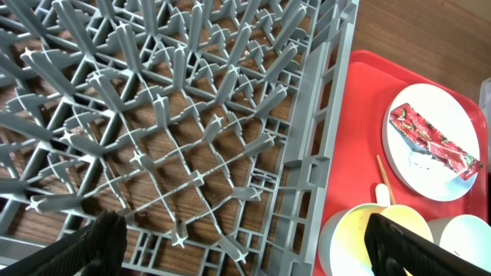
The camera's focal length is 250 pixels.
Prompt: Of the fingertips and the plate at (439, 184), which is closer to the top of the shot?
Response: the plate at (439, 184)

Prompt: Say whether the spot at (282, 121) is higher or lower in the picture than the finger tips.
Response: higher

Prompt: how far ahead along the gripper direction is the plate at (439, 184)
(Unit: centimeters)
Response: 24.5

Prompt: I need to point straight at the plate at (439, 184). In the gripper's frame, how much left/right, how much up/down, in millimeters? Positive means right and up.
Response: +303, -162

